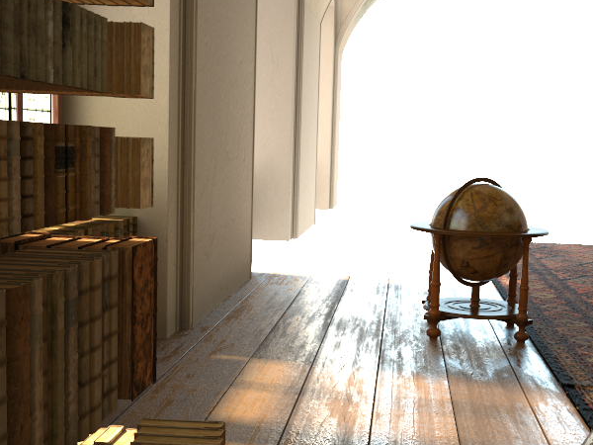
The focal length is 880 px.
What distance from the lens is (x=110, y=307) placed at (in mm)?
3143

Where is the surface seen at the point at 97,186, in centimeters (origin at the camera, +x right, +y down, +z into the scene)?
(-66, -12, 298)

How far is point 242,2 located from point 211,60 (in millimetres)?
1685

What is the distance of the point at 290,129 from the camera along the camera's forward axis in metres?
15.2

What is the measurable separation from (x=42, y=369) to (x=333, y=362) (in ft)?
14.3

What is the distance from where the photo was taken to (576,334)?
7.87 metres

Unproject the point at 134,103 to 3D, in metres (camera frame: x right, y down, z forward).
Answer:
(-1.32, -0.98, 7.41)

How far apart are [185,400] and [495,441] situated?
2029 millimetres

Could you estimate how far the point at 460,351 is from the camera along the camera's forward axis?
23.8 feet

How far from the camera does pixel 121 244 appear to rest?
3.35m

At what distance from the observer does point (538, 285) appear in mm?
10840

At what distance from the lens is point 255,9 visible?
10.7m

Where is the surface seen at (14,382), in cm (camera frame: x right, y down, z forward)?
(-75, 42, 239)

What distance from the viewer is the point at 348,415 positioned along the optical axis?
5.45 m

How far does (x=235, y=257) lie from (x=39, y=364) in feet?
24.6

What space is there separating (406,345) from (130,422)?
9.55ft

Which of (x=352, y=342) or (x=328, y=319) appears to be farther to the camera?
(x=328, y=319)

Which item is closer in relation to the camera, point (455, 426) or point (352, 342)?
point (455, 426)

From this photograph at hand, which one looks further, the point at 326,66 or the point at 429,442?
the point at 326,66

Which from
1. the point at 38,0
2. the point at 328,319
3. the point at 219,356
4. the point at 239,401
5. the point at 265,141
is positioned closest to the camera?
the point at 38,0

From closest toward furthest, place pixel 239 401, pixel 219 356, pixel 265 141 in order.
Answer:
pixel 239 401
pixel 219 356
pixel 265 141

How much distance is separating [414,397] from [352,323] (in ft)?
7.99

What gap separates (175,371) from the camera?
6.47 m
